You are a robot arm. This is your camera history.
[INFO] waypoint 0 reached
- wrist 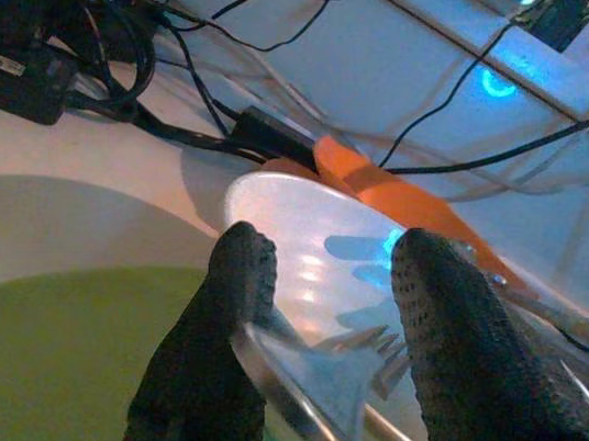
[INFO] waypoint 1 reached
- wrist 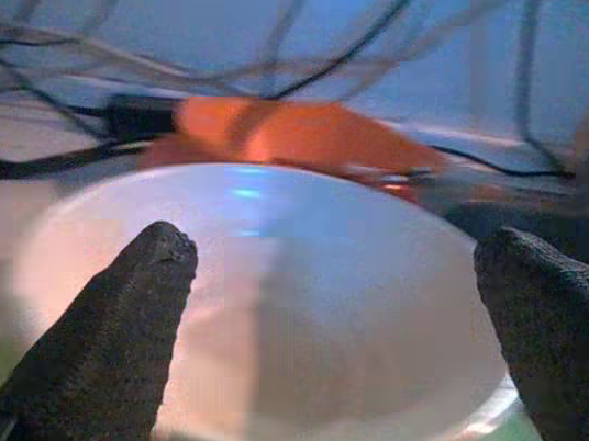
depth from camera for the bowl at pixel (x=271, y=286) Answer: 21.8 cm
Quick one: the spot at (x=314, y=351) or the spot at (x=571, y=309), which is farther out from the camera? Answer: the spot at (x=314, y=351)
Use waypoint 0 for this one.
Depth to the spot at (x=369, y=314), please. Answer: 22.8 cm
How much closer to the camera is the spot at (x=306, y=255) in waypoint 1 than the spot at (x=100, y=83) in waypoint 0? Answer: 14.5 cm
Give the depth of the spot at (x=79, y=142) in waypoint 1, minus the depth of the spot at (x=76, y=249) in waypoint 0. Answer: 20.0 cm
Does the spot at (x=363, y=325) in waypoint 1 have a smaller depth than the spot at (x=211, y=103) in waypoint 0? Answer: yes
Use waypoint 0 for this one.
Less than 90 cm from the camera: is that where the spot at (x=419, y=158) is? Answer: yes
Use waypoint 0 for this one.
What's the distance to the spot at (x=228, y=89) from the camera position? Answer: 50.6 cm
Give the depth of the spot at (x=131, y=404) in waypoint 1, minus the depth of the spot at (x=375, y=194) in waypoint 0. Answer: -34.6 cm
